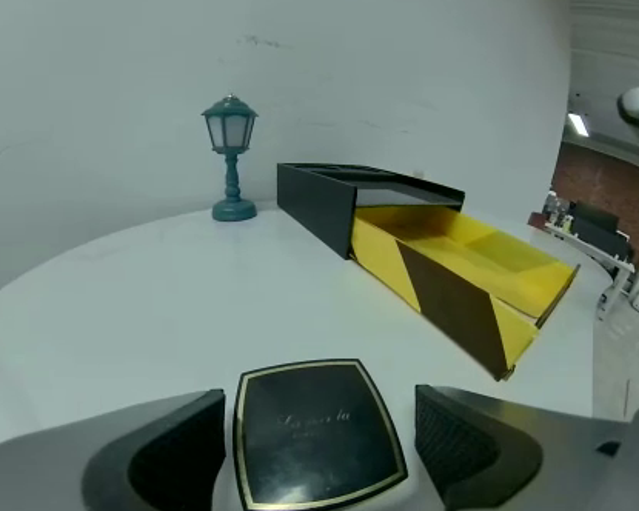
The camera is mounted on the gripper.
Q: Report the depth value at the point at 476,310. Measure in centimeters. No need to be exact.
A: approximately 13 cm
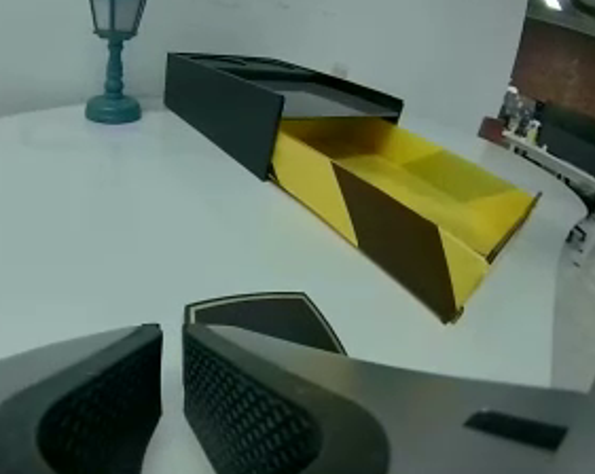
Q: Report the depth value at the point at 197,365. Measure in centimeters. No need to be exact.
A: approximately 10 cm
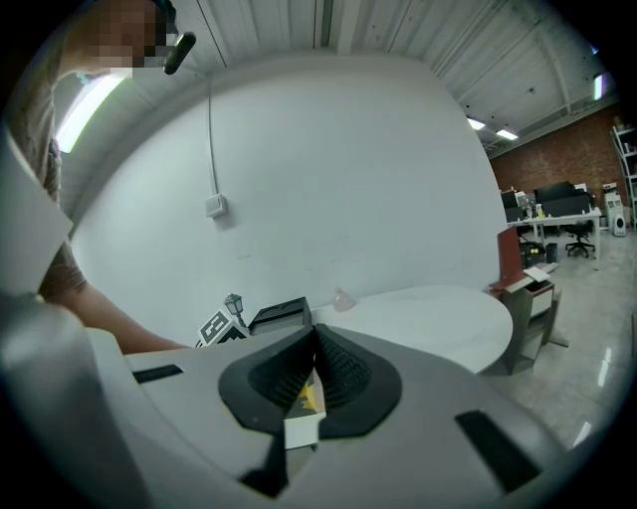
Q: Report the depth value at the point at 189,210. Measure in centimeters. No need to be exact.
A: approximately 61 cm
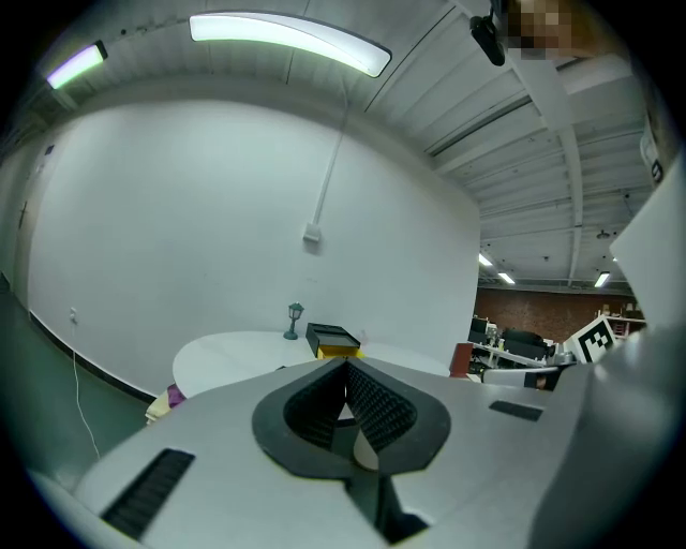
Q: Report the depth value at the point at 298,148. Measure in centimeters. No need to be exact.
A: approximately 88 cm
